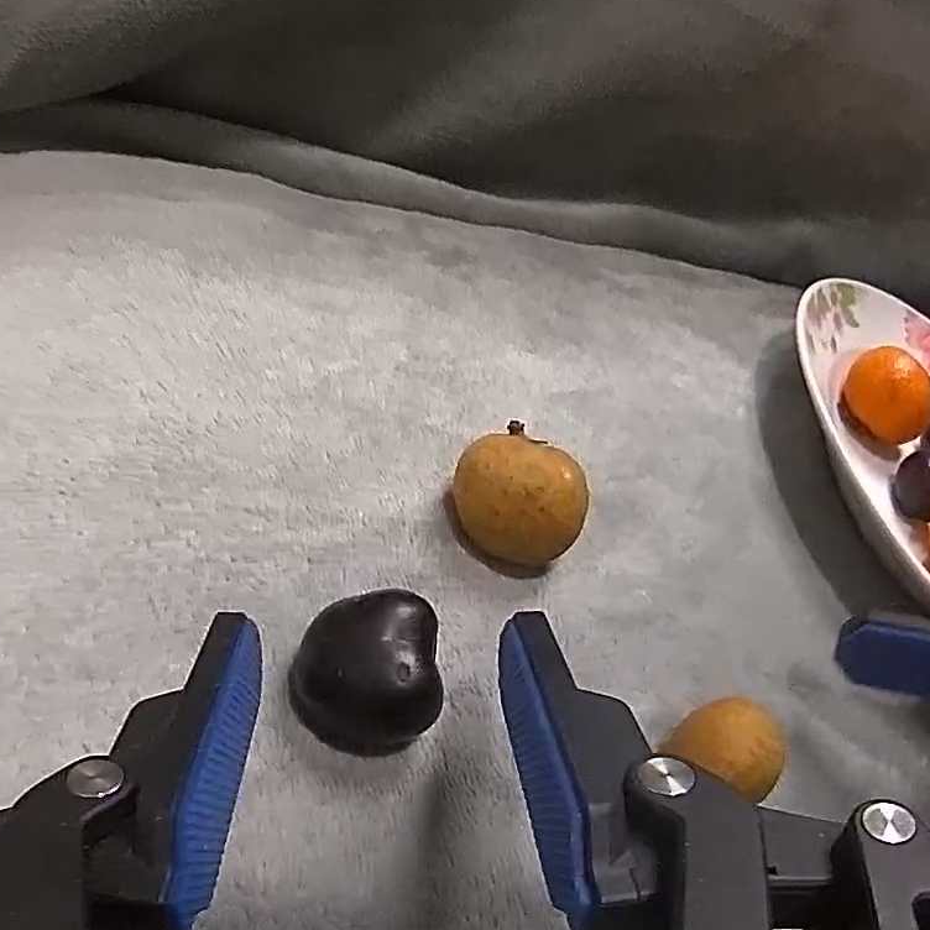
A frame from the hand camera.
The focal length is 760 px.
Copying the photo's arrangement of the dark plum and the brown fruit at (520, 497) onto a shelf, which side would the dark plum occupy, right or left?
left
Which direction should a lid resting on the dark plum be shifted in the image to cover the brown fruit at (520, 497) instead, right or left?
right
